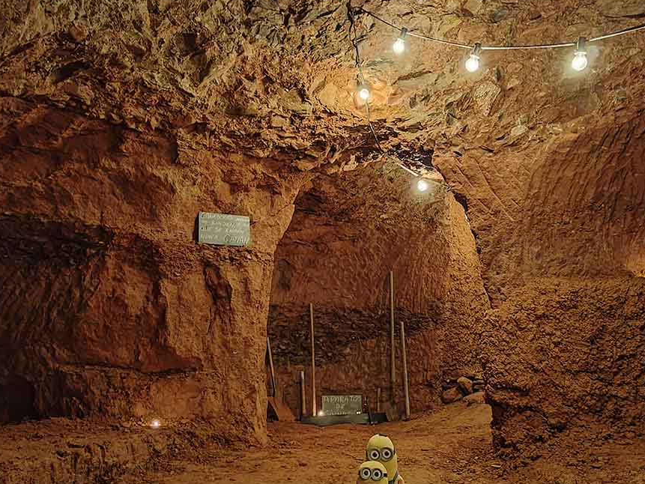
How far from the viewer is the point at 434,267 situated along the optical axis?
7917mm

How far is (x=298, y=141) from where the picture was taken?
5.27 metres

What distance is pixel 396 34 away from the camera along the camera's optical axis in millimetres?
4353

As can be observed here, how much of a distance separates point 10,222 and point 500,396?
169 inches

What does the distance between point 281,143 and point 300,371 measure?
12.5ft

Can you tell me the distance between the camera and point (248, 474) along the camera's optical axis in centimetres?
421

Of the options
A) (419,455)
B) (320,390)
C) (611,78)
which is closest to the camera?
(611,78)

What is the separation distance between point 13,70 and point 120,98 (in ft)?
2.63

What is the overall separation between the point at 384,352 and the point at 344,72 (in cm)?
451

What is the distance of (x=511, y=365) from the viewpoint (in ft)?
13.7

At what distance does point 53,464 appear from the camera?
350cm

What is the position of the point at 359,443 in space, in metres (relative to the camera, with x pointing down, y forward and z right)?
(2.11, 5.50, 0.39)

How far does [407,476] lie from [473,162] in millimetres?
2741

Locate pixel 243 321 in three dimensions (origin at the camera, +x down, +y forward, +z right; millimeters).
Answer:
(787, 5278, -778)

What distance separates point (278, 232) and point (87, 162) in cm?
193

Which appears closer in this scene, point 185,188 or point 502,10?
point 502,10

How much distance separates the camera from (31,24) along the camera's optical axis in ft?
10.7

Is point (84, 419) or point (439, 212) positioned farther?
point (439, 212)

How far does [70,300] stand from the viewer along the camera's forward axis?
4.81m

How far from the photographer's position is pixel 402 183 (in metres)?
7.82

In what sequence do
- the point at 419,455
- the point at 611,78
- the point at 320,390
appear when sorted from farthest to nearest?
the point at 320,390
the point at 419,455
the point at 611,78

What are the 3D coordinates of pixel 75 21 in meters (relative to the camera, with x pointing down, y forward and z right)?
(-1.42, 3.56, -1.60)

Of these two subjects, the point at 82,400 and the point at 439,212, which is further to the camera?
the point at 439,212
